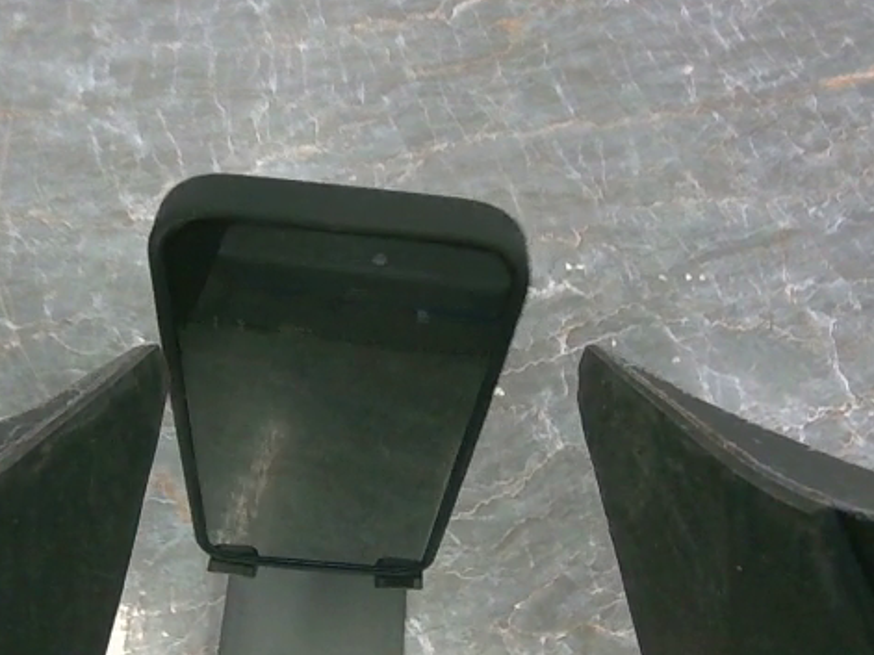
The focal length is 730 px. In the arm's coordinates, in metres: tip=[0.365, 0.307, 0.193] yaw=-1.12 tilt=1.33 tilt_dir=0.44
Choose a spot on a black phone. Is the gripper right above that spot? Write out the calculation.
Black phone: pixel (329, 373)
Spot straight below the gripper: (368, 387)
Error right in the picture ≈ -0.009 m
Error up in the picture ≈ 0.003 m
Picture right, in the arm's axes = (cos(yaw), sin(yaw)) = (cos(-1.12), sin(-1.12)) = (0.436, -0.900)
Picture up, in the arm's axes = (-sin(yaw), cos(yaw)) = (0.900, 0.436)
Move = error right · picture right + error up · picture up = -0.009 · (0.436, -0.900) + 0.003 · (0.900, 0.436) = (-0.001, 0.009) m
Goal = tip + move = (0.365, 0.307) + (-0.001, 0.009) = (0.364, 0.316) m
Length of the move = √((-0.001)² + 0.009²) = 0.009 m
Lined up (within 0.02 m)? 0.009 < 0.02, so yes
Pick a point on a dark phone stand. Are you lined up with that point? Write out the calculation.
Dark phone stand: pixel (310, 641)
Spot straight below the gripper: (368, 387)
Error right in the picture ≈ -0.017 m
Error up in the picture ≈ -0.053 m
Picture right, in the arm's axes = (cos(yaw), sin(yaw)) = (cos(-1.12), sin(-1.12)) = (0.436, -0.900)
Picture up, in the arm's axes = (-sin(yaw), cos(yaw)) = (0.900, 0.436)
Move = error right · picture right + error up · picture up = -0.017 · (0.436, -0.900) + (-0.053) · (0.900, 0.436) = (-0.055, -0.008) m
Goal = tip + move = (0.365, 0.307) + (-0.055, -0.008) = (0.310, 0.299) m
Length of the move = √((-0.055)² + (-0.008)²) = 0.056 m
Lined up (within 0.02 m)? 0.056 ≥ 0.02, so no
